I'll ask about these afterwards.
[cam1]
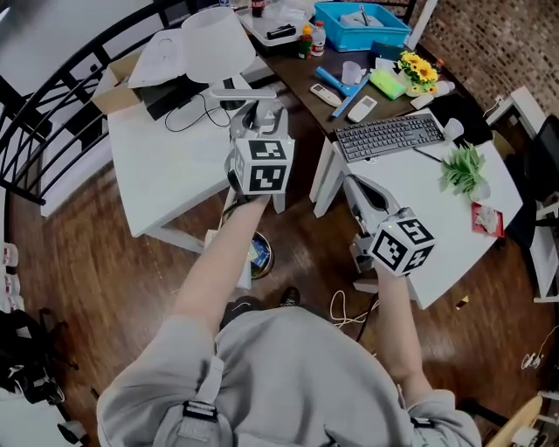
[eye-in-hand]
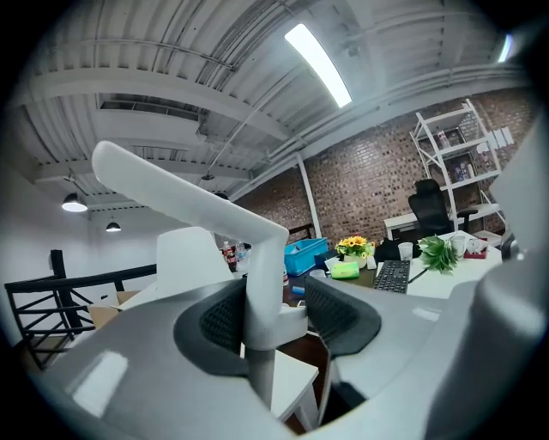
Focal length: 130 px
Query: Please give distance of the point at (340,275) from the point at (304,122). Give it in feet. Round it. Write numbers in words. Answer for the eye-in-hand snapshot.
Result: Nine feet.
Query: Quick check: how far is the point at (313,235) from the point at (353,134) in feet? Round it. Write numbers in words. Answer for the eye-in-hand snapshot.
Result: Seven feet.
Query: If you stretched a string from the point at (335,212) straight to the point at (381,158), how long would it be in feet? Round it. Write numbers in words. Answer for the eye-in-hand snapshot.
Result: Four feet.
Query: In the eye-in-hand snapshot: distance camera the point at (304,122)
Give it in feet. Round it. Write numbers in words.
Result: Eight feet.
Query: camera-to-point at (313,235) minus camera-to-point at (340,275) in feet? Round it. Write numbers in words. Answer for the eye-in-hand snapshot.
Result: Seven feet.
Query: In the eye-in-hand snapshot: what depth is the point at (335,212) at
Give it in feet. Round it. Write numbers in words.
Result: Eight feet.
